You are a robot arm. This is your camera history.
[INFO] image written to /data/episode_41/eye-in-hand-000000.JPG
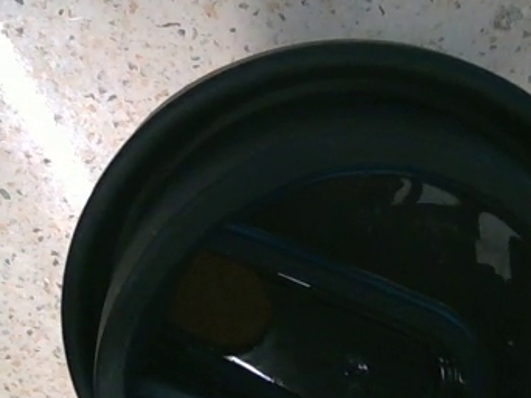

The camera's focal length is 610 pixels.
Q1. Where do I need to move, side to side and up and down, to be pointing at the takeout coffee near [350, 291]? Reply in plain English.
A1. Aiming the tool tip at the takeout coffee near [350, 291] without moving forward requires 0.8 centimetres to the right and 2.3 centimetres up.

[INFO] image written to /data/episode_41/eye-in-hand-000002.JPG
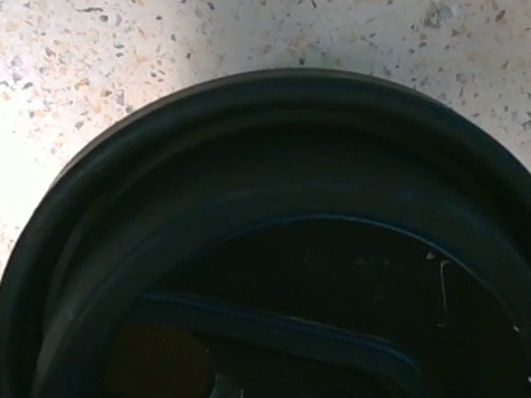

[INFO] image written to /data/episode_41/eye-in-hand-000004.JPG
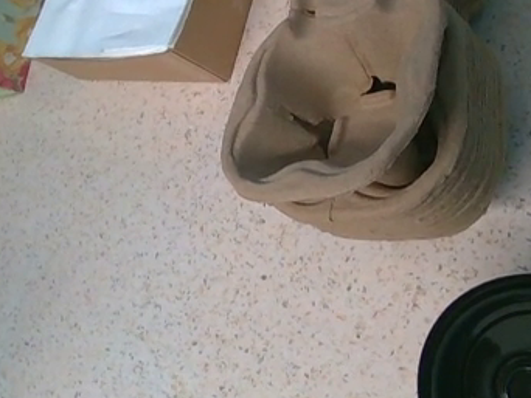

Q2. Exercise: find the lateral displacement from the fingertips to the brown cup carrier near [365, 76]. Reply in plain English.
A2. I need to move sideways to line up with the brown cup carrier near [365, 76], and the move is 4.1 centimetres to the right.

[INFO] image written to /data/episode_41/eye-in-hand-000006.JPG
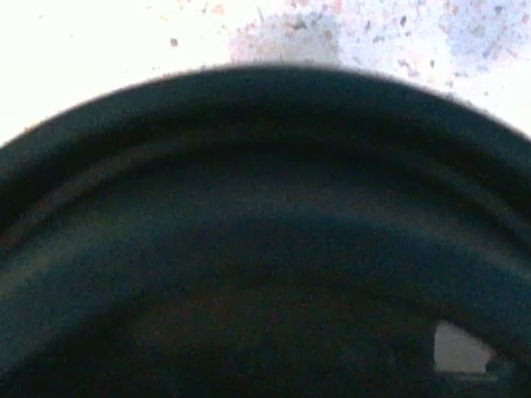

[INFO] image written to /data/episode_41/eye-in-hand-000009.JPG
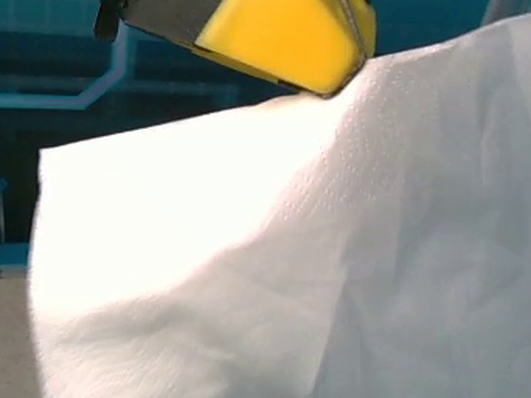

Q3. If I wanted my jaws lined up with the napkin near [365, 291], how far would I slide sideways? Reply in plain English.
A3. Relative to the jaws, the side-to-side position of the napkin near [365, 291] is 2.4 centimetres to the right.

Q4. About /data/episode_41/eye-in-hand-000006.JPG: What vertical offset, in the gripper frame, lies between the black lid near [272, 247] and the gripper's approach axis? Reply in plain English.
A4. In the tool frame, the up-or-down offset from the tool line to the black lid near [272, 247] is 4.3 centimetres up.

